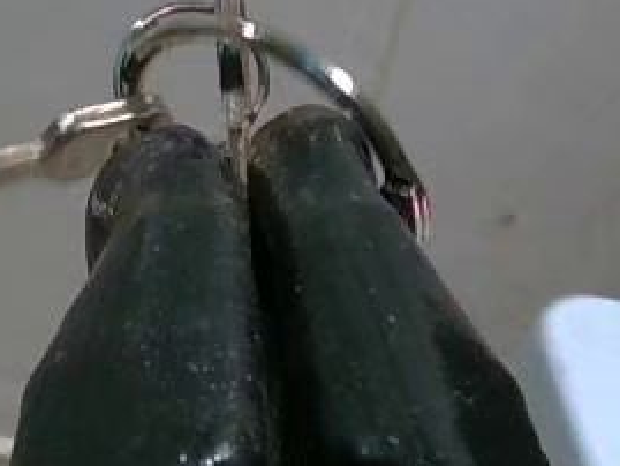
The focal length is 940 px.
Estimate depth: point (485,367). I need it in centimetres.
6.8 cm

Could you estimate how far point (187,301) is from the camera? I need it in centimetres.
6.5 cm

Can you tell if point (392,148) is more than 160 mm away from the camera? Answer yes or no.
No

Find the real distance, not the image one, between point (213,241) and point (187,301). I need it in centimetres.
0.7 cm

